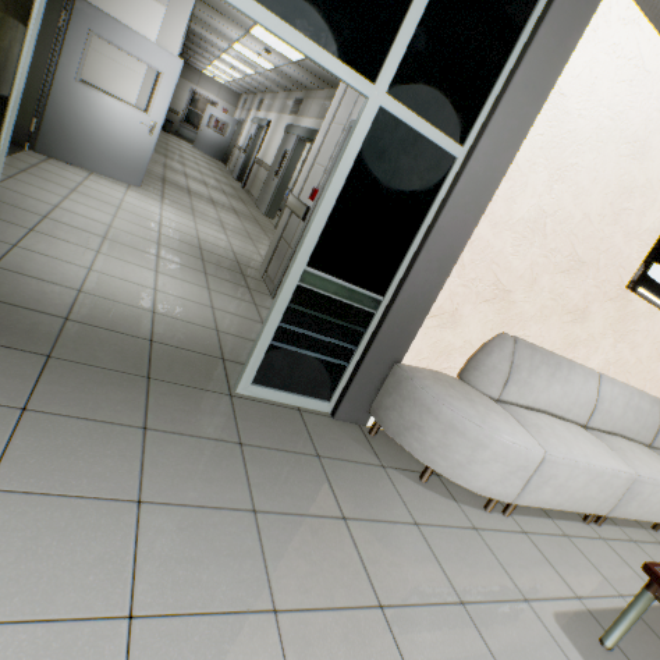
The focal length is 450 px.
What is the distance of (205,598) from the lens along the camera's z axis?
1.64m

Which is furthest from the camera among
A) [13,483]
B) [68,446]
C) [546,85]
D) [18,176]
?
[18,176]

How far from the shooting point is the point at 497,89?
2.67 metres

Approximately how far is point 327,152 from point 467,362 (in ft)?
10.4

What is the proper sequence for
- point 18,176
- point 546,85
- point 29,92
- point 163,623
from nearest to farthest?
point 163,623 < point 546,85 < point 18,176 < point 29,92

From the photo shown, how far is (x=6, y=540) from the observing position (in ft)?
5.13

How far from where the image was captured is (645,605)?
7.02 feet

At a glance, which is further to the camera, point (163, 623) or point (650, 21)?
point (650, 21)

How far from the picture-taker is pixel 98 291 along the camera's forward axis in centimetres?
354

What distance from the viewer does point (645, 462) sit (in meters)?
3.64

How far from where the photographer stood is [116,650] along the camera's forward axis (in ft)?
4.55

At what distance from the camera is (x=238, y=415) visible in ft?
9.23

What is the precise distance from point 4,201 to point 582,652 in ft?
18.3

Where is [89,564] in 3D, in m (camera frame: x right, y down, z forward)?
(-0.81, 0.80, 1.60)

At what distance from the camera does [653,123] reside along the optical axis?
304 cm

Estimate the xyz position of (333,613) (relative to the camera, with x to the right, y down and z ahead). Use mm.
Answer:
(21, 1143, 1792)

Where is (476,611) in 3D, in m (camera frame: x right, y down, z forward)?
(0.73, 1.39, 2.11)

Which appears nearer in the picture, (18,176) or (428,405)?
(428,405)

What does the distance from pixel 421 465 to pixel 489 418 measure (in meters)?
0.68

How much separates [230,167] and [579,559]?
1938 cm

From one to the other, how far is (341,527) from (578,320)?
2.75 m

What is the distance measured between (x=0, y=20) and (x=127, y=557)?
2024mm

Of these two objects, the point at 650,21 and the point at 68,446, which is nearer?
the point at 68,446
